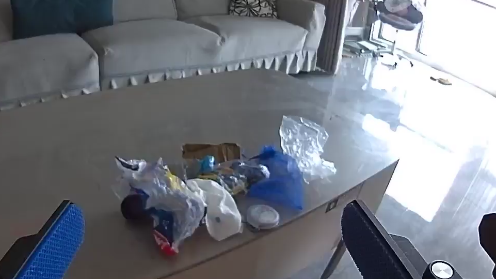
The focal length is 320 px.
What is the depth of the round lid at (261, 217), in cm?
53.0
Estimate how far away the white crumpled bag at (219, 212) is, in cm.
51.8
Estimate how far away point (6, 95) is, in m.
1.24
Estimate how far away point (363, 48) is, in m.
3.32
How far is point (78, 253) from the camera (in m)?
0.42
